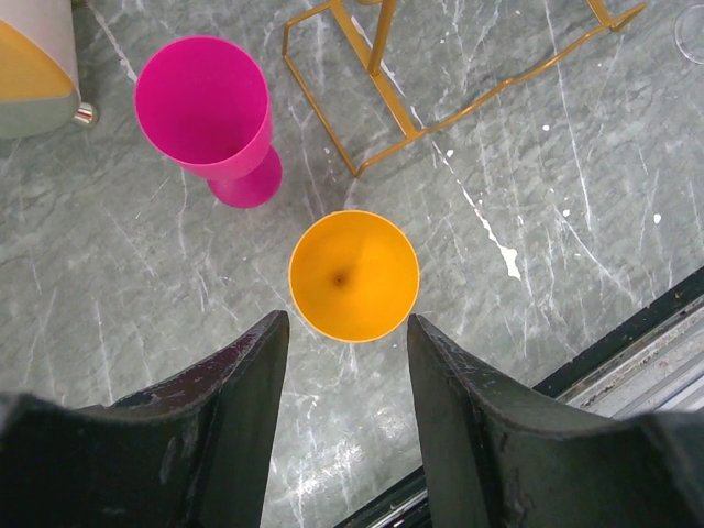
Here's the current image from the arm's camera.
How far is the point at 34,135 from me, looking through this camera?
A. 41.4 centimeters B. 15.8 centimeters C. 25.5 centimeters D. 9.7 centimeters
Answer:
A.
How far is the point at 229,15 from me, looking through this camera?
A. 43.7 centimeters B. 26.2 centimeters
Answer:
A.
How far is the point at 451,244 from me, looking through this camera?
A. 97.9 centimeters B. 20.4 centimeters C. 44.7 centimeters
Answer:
C.
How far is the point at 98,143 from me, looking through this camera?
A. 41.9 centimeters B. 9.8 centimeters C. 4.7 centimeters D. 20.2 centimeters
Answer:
A.
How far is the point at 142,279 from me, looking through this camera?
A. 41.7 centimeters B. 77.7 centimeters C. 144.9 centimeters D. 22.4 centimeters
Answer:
A.
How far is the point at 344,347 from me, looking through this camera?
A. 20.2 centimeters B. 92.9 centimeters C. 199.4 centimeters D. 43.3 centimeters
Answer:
D.
